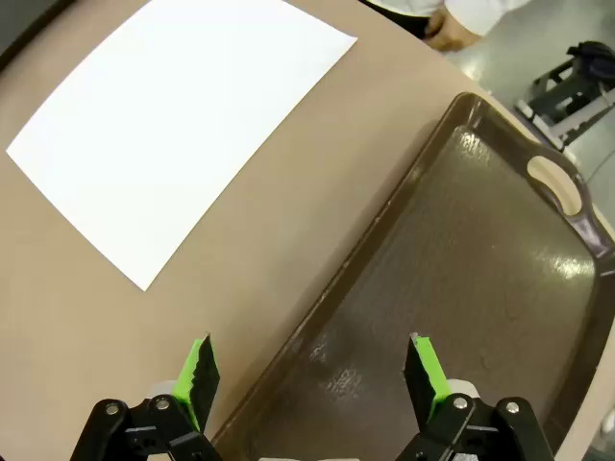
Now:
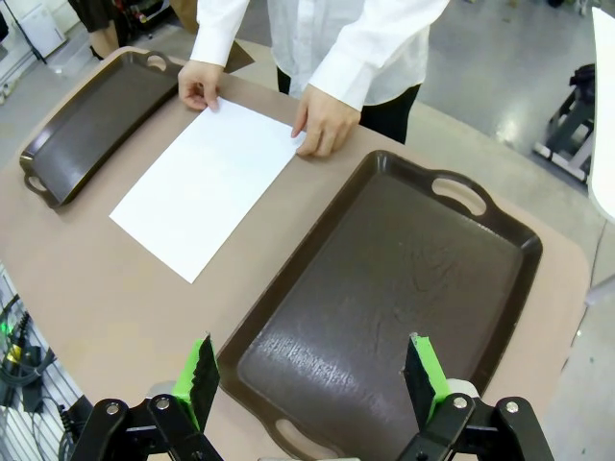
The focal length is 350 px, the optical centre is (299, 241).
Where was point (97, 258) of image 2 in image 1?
out of view
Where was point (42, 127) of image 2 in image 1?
out of view
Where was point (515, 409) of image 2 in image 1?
on the gripper
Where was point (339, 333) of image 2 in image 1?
[387, 394]
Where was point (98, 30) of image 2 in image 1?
out of view
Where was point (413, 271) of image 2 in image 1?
[502, 291]
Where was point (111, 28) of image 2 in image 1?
out of view
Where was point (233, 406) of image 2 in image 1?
out of view
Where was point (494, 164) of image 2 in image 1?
hidden
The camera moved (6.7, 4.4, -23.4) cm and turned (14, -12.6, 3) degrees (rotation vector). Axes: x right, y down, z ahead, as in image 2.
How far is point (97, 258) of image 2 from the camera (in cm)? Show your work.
In image 1: out of view, so can't triangulate
Depth ≈ 55.9 cm
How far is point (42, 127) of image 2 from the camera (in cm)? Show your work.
In image 1: out of view, so can't triangulate
Depth ≈ 66.6 cm
